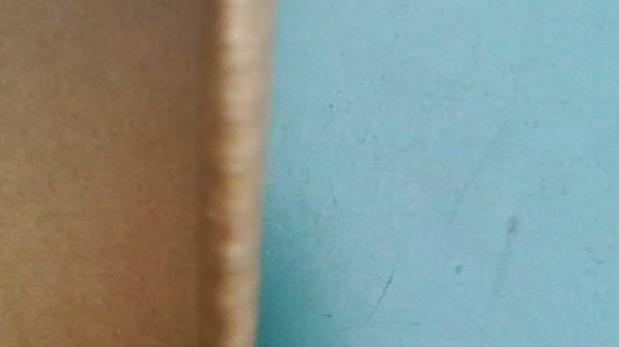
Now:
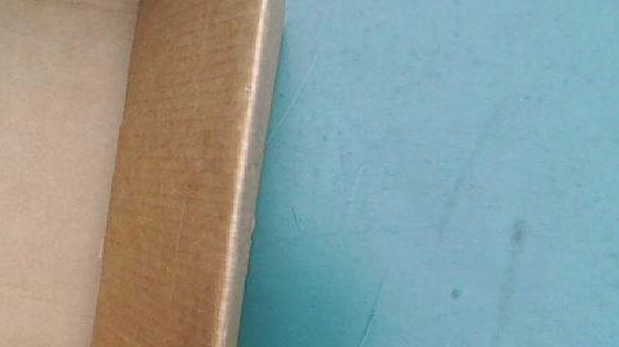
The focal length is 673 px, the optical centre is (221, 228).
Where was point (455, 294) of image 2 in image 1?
[458, 270]
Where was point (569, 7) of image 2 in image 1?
[563, 58]
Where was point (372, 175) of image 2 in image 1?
[398, 172]
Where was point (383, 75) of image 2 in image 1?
[412, 97]
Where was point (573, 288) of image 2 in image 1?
[555, 273]
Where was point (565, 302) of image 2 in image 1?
[547, 283]
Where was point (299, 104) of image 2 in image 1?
[345, 114]
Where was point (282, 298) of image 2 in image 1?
[317, 261]
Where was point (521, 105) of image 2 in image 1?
[521, 128]
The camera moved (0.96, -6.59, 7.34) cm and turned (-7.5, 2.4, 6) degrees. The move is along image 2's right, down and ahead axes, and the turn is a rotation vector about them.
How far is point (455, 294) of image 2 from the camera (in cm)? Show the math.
In image 1: (458, 270)
Lens distortion: small
Without the rotation = (458, 270) rotated by (7.5, -2.4, -6) degrees = (426, 159)
Disparity in y = 159 - 294 = -135 px
Pixels from centre = 159 - 228 = -69 px
Depth = (focal length × move down - pixels from centre × move ahead) / disparity = (673 × (-6.59) - (-69) × 7.34) / (-135) = (-4435.07 - (-506.46)) / (-135) = -3928.61 / (-135) = 29.1 cm
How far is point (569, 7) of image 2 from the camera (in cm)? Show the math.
In image 1: (563, 58)
Lens distortion: small
Without the rotation = (563, 58) rotated by (7.5, -2.4, -6) degrees = (518, -70)
Disparity in y = -70 - 7 = -77 px
Pixels from centre = -70 - 228 = -298 px
Depth = (focal length × move down - pixels from centre × move ahead) / disparity = (673 × (-6.59) - (-298) × 7.34) / (-77) = (-4435.07 - (-2187.32)) / (-77) = -2247.75 / (-77) = 29.2 cm
